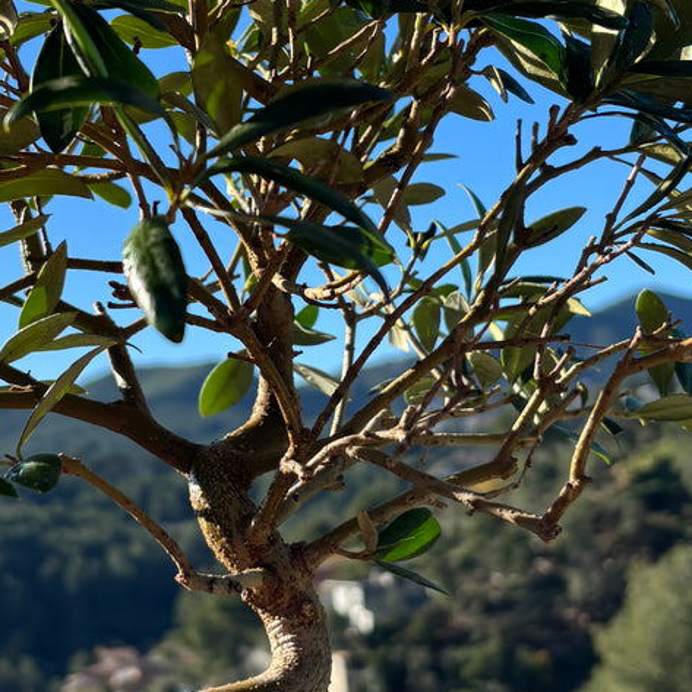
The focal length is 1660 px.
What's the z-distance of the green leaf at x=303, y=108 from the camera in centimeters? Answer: 31.8 centimeters
